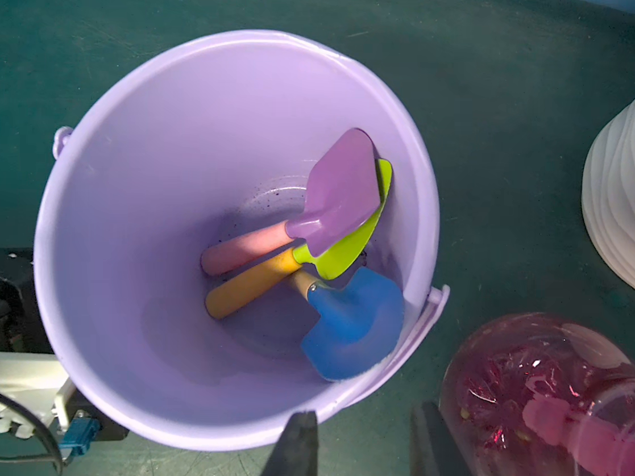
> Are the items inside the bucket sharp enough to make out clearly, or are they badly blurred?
They are sharp enough to make out clearly.
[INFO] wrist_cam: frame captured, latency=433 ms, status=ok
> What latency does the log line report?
The log line reports a latency of 433 ms.
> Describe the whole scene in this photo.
A light purple bucket stands on a dark green surface, holding small hand tools with purple, lime green and blue blades. A clear pinkish-red container is at the lower right, with part of a white ridged object above it at the edge. Some electronic-looking parts and a cable show at the left, and two dark gripper fingers reach in from the bottom.
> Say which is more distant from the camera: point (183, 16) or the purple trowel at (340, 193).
Point (183, 16).
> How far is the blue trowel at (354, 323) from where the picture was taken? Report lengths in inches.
7.4in.
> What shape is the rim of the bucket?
The rim of the bucket is round.
